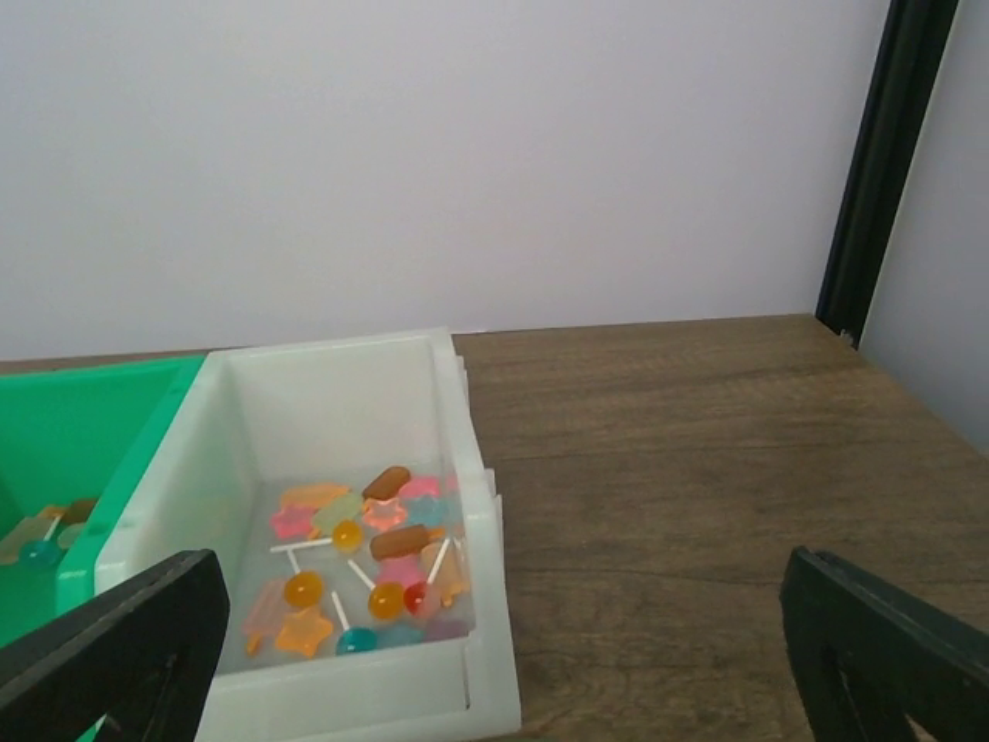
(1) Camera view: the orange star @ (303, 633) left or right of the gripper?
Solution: left
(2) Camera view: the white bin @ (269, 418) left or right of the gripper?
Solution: left
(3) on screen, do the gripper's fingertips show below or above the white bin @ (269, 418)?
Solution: below
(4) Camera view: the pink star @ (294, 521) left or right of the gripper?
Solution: left
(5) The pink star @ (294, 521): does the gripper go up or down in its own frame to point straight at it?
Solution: down
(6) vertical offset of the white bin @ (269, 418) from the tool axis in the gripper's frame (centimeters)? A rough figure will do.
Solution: down by 8cm
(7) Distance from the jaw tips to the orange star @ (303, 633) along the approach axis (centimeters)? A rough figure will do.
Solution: 10cm
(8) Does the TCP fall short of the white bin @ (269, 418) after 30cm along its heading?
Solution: nope
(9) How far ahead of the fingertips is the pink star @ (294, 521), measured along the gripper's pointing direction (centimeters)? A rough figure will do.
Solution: 16cm
